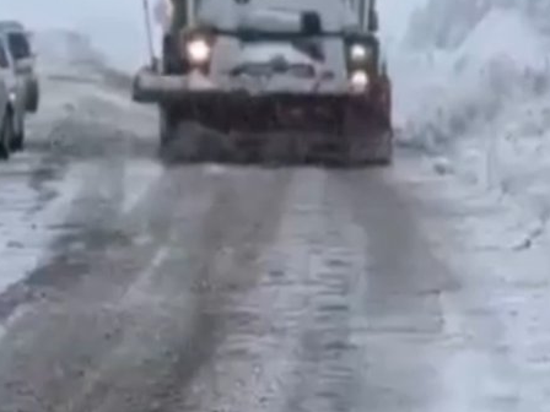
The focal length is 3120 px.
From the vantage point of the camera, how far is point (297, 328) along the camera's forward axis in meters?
16.2

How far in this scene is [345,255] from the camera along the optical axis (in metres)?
20.5

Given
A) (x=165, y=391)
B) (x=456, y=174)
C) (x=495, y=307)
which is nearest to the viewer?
(x=165, y=391)

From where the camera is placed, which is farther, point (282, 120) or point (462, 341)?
point (282, 120)

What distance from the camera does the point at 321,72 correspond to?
103 ft

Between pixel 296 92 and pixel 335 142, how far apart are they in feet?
8.04

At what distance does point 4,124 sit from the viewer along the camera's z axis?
31941 mm

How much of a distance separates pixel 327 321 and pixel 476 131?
63.3 ft

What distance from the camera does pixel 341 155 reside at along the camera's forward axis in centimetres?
3292

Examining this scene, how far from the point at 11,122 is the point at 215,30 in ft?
8.62

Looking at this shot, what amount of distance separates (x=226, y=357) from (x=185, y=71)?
56.1 feet

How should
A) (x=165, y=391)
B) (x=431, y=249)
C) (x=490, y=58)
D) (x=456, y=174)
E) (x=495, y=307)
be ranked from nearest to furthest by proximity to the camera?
(x=165, y=391) → (x=495, y=307) → (x=431, y=249) → (x=456, y=174) → (x=490, y=58)

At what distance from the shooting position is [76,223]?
75.9 feet

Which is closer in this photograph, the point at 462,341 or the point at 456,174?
the point at 462,341

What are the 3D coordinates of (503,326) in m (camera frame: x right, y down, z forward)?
(1.18, 0.62, 16.18)

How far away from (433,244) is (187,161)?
1058cm

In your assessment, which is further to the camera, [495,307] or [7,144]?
[7,144]

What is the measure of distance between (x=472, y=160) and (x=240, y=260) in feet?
37.1

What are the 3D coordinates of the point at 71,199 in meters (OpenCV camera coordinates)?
(-1.69, -0.06, 25.95)

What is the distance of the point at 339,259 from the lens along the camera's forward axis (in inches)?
797

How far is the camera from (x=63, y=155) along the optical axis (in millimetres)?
33419

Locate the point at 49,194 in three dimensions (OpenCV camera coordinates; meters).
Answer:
(-1.92, -0.10, 26.56)

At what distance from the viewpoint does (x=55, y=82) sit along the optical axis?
2460 inches
